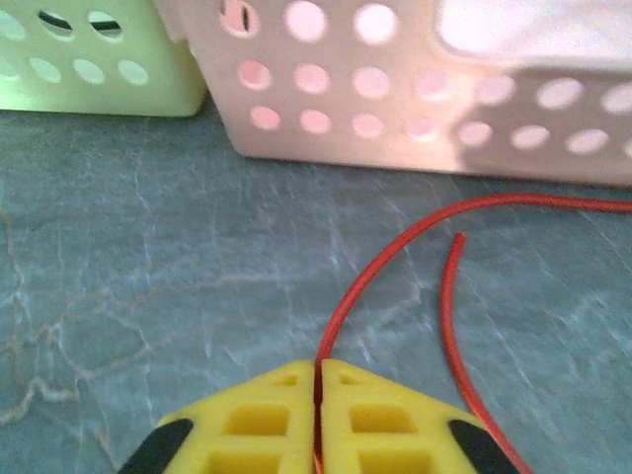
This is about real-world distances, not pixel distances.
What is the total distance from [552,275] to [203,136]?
0.12m

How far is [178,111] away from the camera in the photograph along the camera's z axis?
0.13 meters

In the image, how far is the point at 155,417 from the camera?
9.6 cm

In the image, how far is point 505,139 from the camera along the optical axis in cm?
10.4

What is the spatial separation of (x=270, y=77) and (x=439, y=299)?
0.07 meters

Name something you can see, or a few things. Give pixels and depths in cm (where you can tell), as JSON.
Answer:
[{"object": "grey desk", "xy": [148, 276], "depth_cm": 11.4}, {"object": "red cable", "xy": [395, 247]}]

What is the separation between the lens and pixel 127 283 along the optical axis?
0.370 ft

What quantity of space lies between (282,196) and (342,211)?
0.02 m

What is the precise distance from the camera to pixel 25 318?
0.11 meters

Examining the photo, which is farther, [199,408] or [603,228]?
[603,228]

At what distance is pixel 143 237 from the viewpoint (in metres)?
0.12

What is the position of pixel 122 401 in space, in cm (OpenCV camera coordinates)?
(-5.0, 4.3, 9.8)

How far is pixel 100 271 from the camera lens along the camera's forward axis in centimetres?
11.5

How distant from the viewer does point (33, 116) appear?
0.15 m

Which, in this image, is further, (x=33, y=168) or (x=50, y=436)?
(x=33, y=168)

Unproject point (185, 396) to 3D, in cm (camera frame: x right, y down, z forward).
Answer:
(-3.4, 4.1, 9.8)

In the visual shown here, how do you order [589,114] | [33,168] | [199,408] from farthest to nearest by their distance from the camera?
[33,168] > [589,114] > [199,408]

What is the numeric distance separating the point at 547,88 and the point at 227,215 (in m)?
0.09
